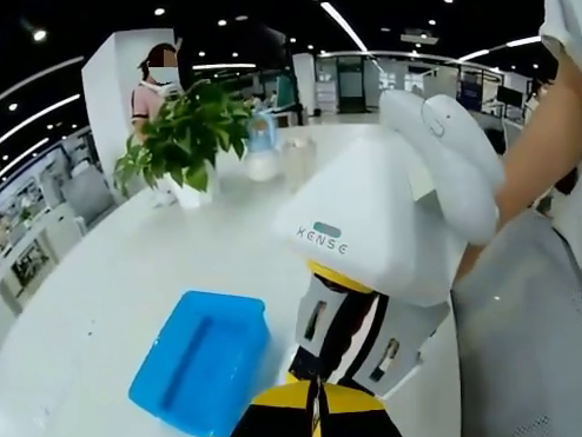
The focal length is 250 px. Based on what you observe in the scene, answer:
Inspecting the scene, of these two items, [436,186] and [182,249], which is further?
[182,249]

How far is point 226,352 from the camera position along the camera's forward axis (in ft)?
0.898

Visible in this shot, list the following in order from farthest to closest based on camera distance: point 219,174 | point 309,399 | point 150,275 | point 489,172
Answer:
point 219,174 > point 150,275 > point 309,399 > point 489,172

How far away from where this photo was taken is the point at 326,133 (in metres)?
1.313

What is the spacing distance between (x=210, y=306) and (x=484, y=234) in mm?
324

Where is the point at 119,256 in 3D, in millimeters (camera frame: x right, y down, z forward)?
(-465, 77, 548)

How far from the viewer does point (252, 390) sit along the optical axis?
22.6 cm

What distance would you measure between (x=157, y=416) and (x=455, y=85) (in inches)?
266.56

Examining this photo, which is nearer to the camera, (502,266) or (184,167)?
(502,266)

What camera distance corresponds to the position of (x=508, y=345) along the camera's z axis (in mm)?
170

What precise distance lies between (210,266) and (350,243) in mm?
412

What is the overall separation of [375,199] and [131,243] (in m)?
0.709

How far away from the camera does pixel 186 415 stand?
0.199m

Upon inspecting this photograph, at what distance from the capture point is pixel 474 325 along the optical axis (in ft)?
0.741

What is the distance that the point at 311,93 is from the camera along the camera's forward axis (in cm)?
548.3

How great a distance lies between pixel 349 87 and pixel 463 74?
9.120 ft

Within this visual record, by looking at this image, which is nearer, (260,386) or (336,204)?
(336,204)

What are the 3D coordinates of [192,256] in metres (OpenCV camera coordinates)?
(-0.203, 0.071, 0.479)

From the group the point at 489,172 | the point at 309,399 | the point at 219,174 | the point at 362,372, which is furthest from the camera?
the point at 219,174

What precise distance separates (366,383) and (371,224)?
0.339 feet

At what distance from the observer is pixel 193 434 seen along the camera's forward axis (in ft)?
0.481

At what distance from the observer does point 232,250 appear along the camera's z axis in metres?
0.469

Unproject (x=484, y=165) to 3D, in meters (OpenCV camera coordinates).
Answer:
(0.058, -0.020, 0.059)
